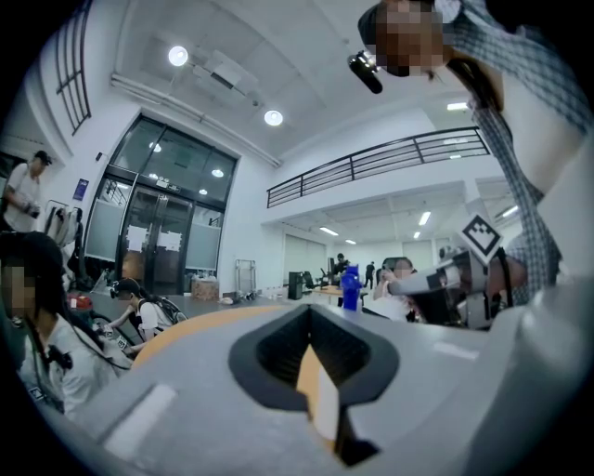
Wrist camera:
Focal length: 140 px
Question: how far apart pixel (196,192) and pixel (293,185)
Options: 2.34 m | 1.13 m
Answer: 2.34 m

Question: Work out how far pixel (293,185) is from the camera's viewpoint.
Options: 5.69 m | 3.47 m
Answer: 3.47 m

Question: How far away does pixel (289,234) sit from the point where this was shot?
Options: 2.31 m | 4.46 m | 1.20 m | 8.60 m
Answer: 4.46 m

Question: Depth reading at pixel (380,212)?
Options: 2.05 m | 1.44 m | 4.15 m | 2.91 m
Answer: 2.91 m

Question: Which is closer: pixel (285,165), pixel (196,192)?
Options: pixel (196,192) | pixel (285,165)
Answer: pixel (196,192)

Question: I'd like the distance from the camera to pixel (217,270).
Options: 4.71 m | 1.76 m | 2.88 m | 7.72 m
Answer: 2.88 m

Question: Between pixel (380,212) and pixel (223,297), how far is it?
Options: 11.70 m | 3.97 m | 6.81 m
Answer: 3.97 m

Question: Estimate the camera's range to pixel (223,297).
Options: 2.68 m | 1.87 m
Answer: 2.68 m

